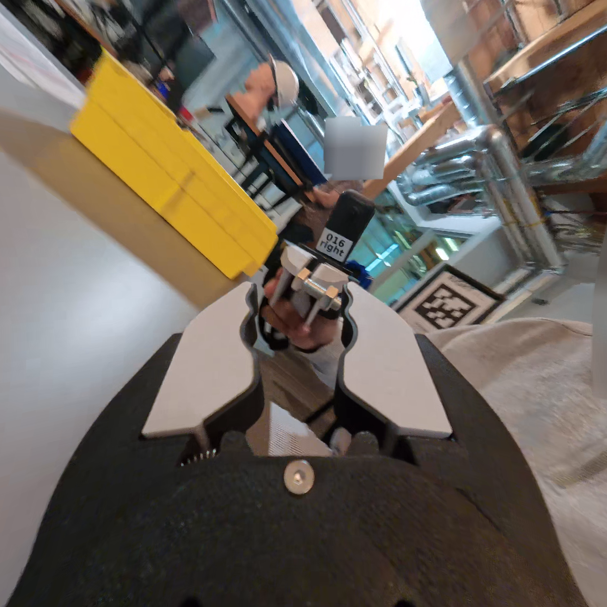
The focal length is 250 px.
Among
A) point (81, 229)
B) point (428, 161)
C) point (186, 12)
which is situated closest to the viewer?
point (81, 229)

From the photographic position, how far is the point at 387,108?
365.2 cm

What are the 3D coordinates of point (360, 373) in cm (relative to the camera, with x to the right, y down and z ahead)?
(1.7, 2.1, 7.7)

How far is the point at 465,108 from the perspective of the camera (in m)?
2.254

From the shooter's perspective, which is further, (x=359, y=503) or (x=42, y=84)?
(x=42, y=84)

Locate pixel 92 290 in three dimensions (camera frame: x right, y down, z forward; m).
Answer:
(-0.147, -0.009, 0.177)

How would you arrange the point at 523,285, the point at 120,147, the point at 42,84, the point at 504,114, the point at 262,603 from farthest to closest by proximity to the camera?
the point at 523,285
the point at 504,114
the point at 42,84
the point at 120,147
the point at 262,603

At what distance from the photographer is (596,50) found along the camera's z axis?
6.186 feet

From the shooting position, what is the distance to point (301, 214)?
219.2cm

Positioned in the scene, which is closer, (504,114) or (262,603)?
(262,603)

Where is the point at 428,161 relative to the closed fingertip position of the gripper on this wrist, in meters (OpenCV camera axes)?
(1.458, -1.647, 2.830)

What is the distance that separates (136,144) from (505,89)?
324.2 centimetres

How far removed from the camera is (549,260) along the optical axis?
8.364 feet

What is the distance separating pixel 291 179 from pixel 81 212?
63.06 inches

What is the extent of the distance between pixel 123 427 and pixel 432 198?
13.844 ft

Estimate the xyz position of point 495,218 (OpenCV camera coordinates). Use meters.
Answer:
(2.281, -1.010, 3.020)

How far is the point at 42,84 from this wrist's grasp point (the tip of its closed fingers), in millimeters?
531

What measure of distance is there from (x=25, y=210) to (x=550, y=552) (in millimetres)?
296

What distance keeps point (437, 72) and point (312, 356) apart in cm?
295.4

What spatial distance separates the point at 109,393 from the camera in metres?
0.138

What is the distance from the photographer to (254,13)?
13.506 ft

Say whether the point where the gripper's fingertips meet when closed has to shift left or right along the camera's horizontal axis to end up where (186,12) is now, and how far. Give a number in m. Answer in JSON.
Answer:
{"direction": "left", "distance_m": 0.461}

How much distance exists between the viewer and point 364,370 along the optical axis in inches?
3.05

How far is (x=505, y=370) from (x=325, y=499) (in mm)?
405

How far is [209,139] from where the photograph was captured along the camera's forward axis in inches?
164.88

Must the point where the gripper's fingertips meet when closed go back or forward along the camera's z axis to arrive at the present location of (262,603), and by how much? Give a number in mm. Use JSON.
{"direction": "back", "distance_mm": 108}

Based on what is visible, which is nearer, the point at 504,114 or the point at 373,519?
the point at 373,519
